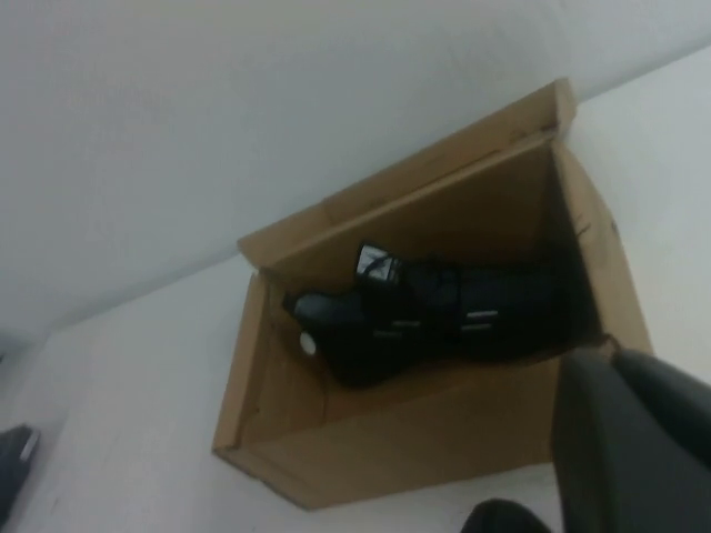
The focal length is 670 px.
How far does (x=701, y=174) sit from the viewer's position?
59.4 cm

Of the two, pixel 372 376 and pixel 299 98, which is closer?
pixel 372 376

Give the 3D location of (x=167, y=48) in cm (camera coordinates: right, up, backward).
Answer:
(-20.1, 25.4, -75.7)

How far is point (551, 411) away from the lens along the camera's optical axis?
17.46 inches

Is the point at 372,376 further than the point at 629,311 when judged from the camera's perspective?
Yes

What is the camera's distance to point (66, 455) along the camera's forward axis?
91.1 cm

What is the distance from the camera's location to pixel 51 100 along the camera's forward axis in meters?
0.830

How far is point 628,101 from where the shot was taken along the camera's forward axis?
71.1 centimetres

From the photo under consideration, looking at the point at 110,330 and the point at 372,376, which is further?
the point at 110,330

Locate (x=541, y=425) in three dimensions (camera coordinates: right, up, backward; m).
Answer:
(0.134, -0.104, -0.461)

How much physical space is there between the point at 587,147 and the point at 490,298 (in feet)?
0.809

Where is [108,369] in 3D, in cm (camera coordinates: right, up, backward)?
(-35.4, -14.2, -100.1)

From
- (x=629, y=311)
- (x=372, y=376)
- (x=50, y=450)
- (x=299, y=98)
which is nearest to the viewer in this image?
(x=629, y=311)

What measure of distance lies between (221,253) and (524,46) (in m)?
0.531

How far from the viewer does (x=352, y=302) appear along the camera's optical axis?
0.619 metres

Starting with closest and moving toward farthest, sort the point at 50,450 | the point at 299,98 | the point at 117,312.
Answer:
1. the point at 299,98
2. the point at 50,450
3. the point at 117,312

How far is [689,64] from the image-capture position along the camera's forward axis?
69.3 cm

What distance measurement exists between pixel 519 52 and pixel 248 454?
0.506 metres

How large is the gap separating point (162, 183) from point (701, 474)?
902 mm

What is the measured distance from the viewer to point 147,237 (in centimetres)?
100.9

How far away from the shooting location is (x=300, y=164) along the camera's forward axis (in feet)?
2.868

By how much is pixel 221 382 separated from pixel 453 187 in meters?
0.397

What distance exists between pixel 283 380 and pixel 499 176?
27.3cm
